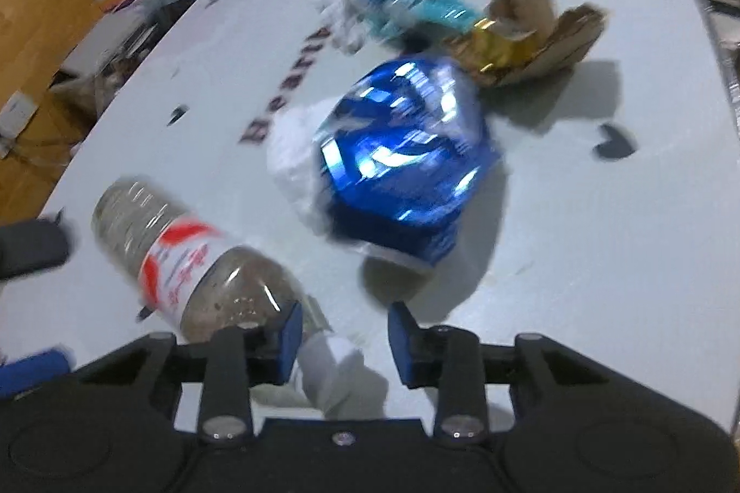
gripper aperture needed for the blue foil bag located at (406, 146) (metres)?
0.078 metres
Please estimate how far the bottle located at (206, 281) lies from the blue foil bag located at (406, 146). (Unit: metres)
0.106 metres
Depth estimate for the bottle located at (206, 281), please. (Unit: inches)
6.7 inches
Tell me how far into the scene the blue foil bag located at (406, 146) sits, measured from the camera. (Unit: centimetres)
17.4 centimetres
